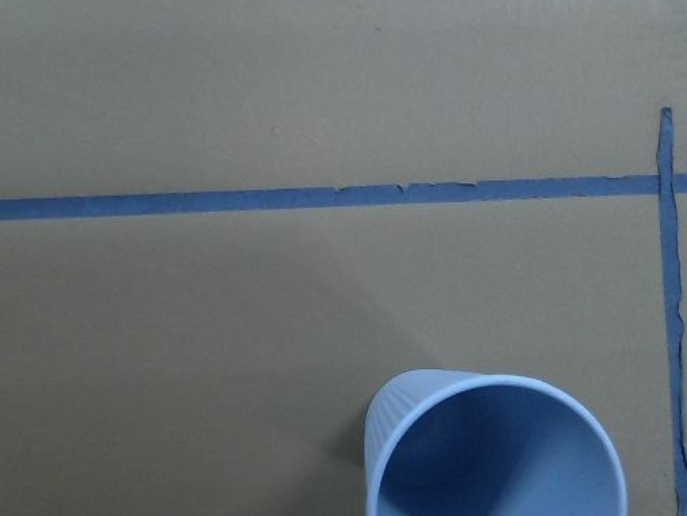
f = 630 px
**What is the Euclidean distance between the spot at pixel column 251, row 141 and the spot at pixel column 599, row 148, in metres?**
0.173 metres

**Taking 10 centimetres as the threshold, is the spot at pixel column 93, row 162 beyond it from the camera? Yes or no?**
yes

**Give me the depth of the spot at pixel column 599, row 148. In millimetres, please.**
321 millimetres

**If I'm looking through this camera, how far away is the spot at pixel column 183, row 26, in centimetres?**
30.2 centimetres

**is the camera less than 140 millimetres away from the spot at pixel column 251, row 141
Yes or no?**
no

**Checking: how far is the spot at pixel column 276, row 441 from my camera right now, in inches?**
11.7 inches

